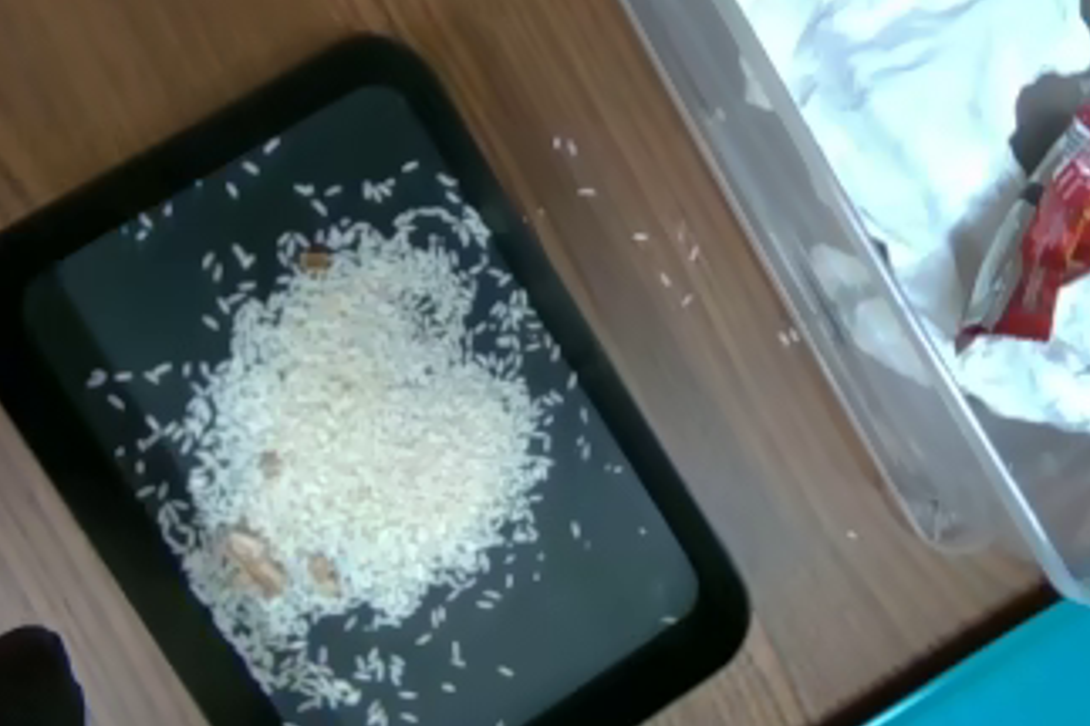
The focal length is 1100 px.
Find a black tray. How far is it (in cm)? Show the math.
Pixel: (82, 288)
Edges: (131, 604), (579, 314)
Size in the image = sqrt((579 - 131)**2 + (604 - 314)**2) = 534 px
Actual size ~ 20.1 cm
Depth = focal length * actual size / size in the image = 1100 * 20.1 / 534 = 41.4 cm
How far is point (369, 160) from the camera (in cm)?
42.7
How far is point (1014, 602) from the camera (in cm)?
47.3
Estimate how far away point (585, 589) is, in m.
0.438
